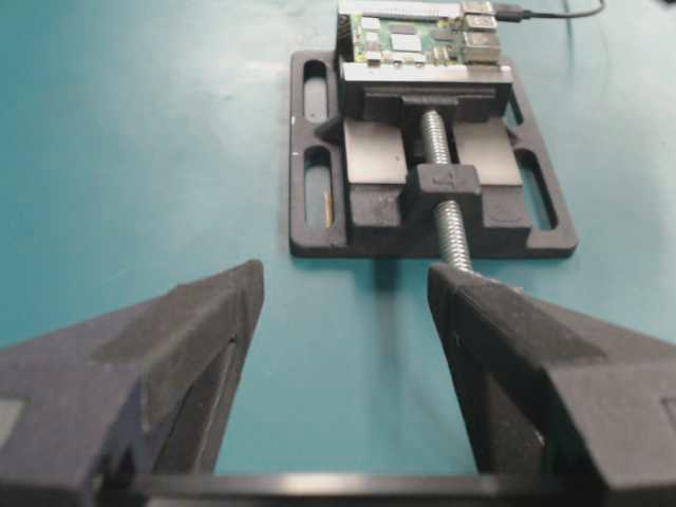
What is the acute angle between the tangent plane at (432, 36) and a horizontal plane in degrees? 4
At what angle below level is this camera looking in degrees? 49
